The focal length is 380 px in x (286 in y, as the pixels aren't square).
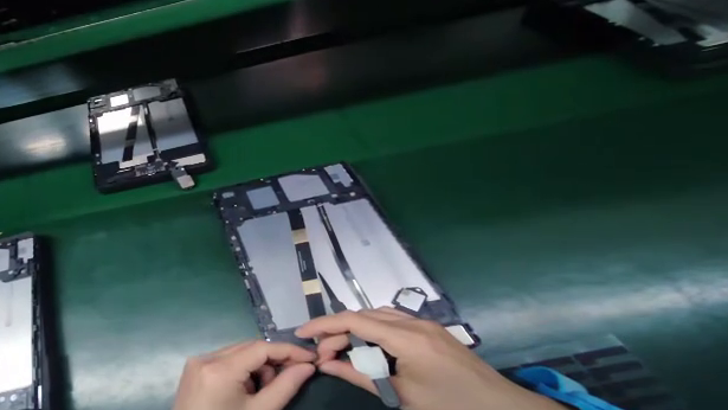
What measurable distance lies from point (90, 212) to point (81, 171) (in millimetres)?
117

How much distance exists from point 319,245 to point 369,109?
0.904 ft

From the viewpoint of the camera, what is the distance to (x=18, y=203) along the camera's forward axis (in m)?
0.377

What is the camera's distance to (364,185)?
16.83 inches

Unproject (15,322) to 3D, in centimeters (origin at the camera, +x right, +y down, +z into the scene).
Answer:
(-31.6, 15.7, 27.0)

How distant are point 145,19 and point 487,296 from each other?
0.870m

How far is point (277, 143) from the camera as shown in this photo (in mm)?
481

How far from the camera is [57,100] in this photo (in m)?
0.540

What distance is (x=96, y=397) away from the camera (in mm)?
273

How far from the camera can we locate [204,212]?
405mm

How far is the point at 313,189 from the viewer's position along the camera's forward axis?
1.357ft

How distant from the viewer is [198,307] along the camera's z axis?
33.9 cm

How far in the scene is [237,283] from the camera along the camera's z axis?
14.17 inches

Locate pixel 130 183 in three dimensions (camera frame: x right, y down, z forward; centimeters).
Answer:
(-27.0, -3.5, 40.3)

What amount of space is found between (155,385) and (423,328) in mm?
225

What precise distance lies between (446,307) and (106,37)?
87.7 cm

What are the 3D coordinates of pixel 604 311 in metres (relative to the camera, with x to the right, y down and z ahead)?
(0.170, 0.111, 0.411)
